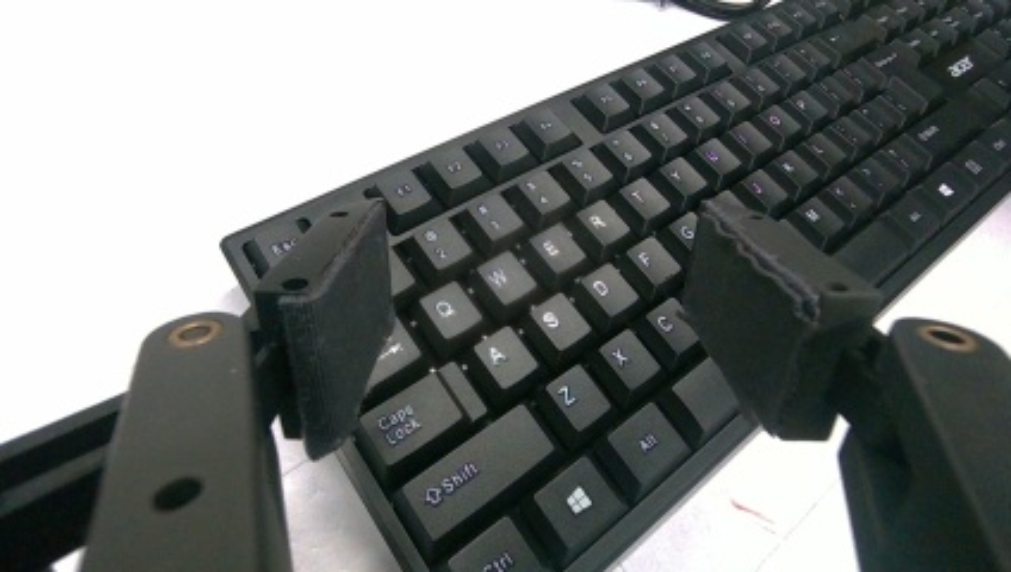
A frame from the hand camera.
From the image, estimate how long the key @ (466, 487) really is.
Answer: Approx. 0.038 m
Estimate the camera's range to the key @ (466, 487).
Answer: Approx. 0.119 m
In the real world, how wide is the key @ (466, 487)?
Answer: Approx. 0.018 m
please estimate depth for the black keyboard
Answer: Approx. 0.133 m
